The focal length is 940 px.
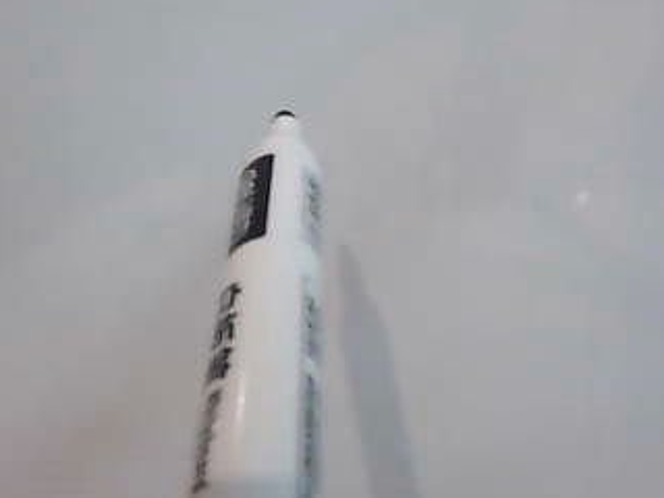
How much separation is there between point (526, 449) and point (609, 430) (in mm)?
28

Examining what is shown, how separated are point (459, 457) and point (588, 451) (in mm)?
43

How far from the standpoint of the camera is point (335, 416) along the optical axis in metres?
0.32

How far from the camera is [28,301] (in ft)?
1.27

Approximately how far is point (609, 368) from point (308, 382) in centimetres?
15.4

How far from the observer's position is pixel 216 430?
112 mm

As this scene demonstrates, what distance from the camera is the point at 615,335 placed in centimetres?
25.2

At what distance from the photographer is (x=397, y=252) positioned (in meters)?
0.28

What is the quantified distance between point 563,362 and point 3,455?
0.29 metres

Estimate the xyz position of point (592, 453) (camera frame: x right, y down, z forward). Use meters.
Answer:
(0.073, 0.057, 0.270)

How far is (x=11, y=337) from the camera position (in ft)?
1.32

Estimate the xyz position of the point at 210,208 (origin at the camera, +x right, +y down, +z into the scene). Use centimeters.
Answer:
(-4.0, -1.3, 31.2)

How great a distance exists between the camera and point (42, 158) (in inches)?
13.62

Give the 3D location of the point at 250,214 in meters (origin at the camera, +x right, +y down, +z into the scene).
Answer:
(-0.014, -0.006, 0.155)

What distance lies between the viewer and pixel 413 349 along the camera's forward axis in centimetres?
28.9

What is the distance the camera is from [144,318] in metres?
0.35
